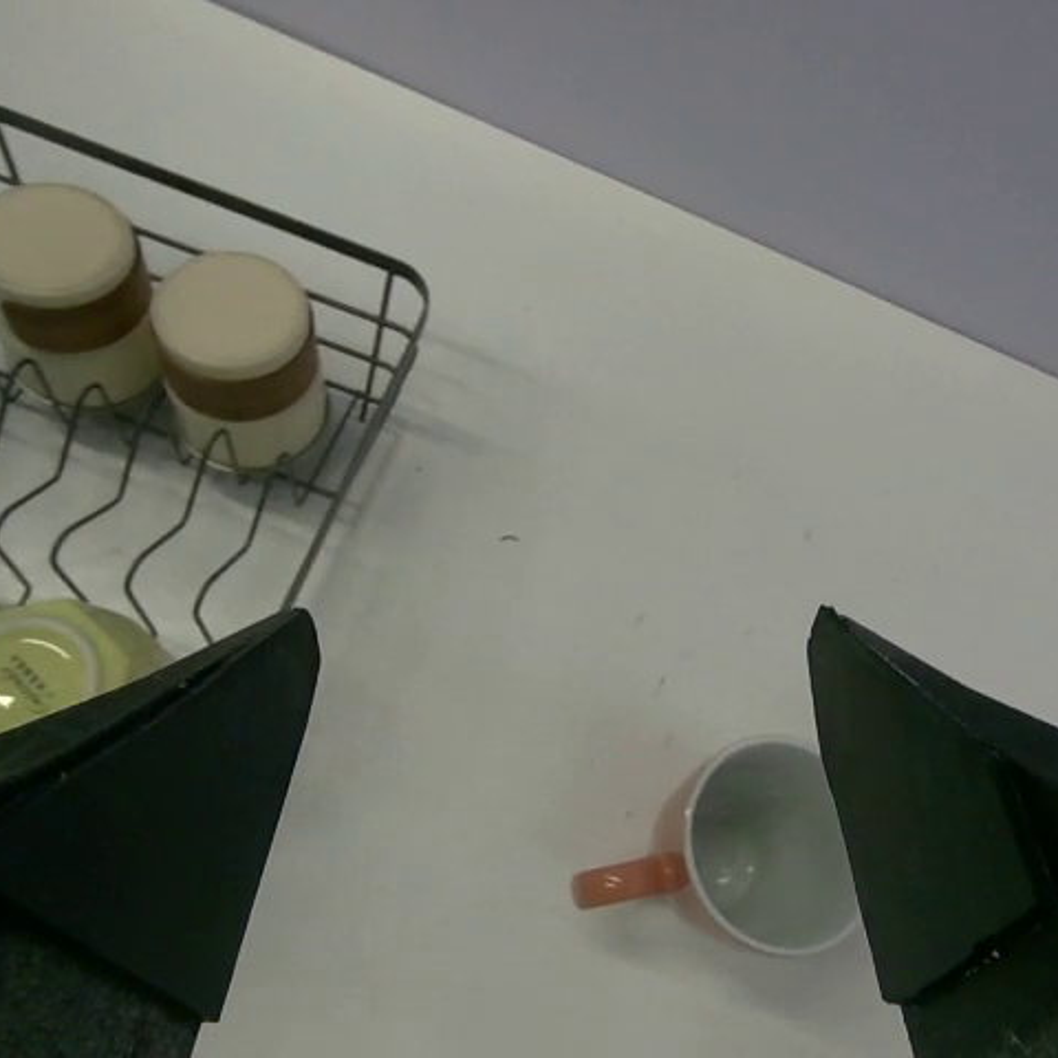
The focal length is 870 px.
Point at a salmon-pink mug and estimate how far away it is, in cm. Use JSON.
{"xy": [746, 847], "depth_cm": 42.1}
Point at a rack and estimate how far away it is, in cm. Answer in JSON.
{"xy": [16, 494], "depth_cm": 43.0}
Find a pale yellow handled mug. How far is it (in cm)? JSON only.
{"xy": [12, 666], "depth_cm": 27.5}
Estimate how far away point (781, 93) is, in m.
0.50
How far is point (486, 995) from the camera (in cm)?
38.3
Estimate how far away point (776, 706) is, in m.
0.47
